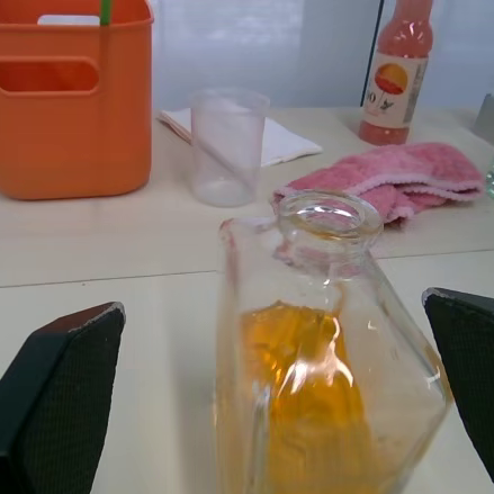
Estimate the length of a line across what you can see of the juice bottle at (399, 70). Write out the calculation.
Physical size ~ 6.0 cm
Edge pixels: (373, 64), (423, 77)
Size in the image = sqrt((423 - 373)**2 + (77 - 64)**2) = 52 px
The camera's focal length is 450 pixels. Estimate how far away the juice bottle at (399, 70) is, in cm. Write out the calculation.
Distance from the camera = focal length * physical size / size in the image = 450 * 6.0 / 52 = 51.9 cm
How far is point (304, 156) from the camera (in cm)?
52.8
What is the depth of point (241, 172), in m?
0.399
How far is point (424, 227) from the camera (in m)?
0.404
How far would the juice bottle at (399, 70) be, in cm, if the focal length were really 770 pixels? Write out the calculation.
Distance from the camera = focal length * physical size / size in the image = 770 * 6.0 / 52 = 88.8 cm
